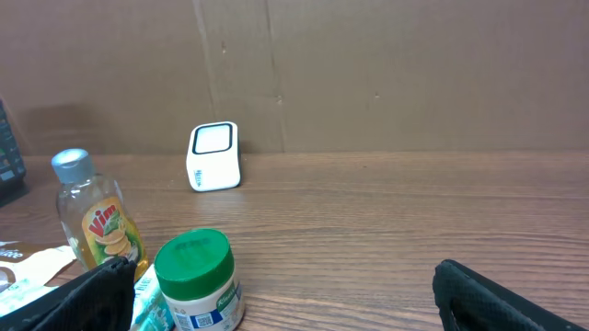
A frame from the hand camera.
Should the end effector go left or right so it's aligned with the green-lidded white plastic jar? left
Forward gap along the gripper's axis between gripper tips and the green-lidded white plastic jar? 4.8 inches
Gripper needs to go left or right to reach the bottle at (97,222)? left
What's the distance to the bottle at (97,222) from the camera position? 12.0 inches
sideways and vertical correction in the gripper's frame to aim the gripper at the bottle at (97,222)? 7.9 inches to the left / 4.3 inches down
